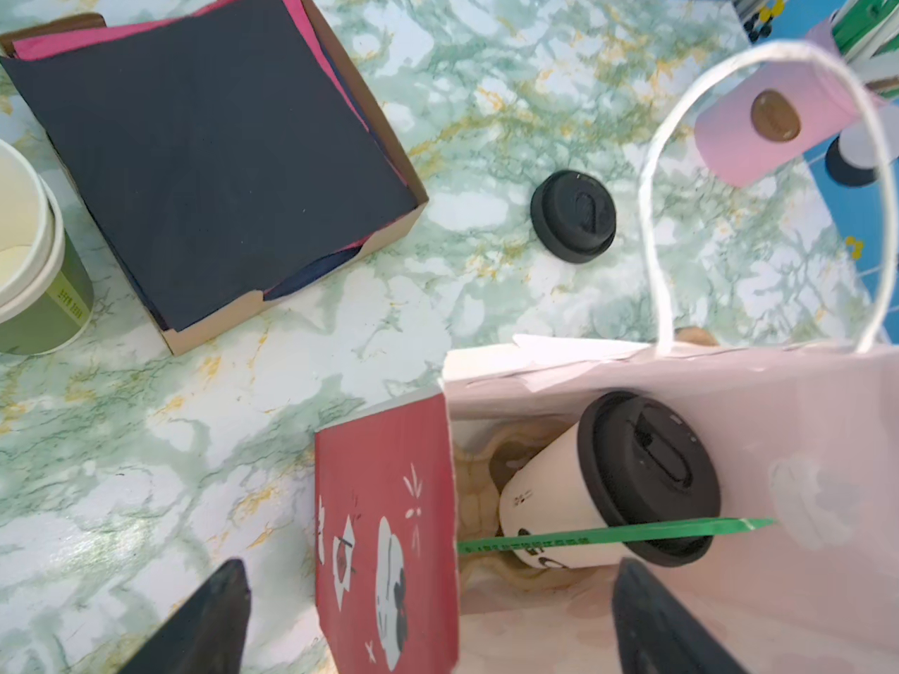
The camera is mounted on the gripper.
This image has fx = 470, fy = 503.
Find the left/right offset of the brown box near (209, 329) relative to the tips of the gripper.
Estimate: 5.6 inches left.
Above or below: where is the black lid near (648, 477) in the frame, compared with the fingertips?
In the frame, the black lid near (648, 477) is above the fingertips.
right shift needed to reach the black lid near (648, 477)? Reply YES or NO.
YES
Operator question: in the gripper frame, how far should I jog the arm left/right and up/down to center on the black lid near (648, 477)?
Move the gripper 4.7 inches right and 3.7 inches down.
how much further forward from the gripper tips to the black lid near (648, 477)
That'd be 4.9 inches.
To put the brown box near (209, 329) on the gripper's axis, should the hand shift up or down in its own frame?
Shift down.
